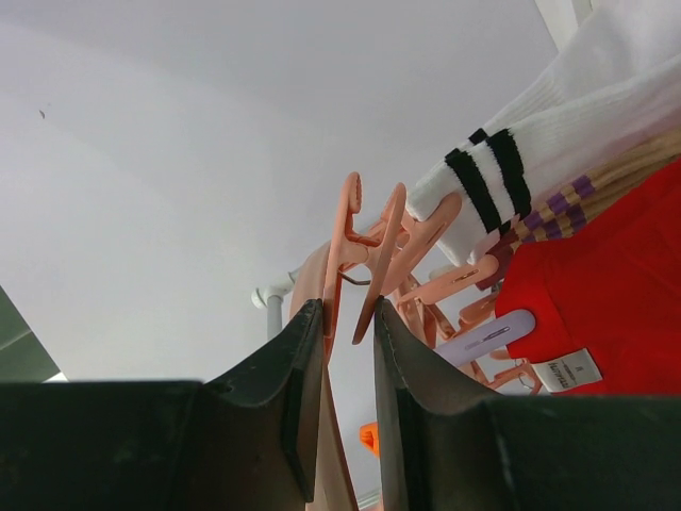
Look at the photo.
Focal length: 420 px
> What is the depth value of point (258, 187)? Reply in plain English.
Maybe 0.641 m.
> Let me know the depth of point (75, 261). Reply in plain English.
The camera is 0.664 m from point (75, 261).
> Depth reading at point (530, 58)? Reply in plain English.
It's 0.589 m away.
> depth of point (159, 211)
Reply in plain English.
Depth: 0.645 m.
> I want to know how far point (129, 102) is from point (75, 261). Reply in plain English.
They're about 0.269 m apart.
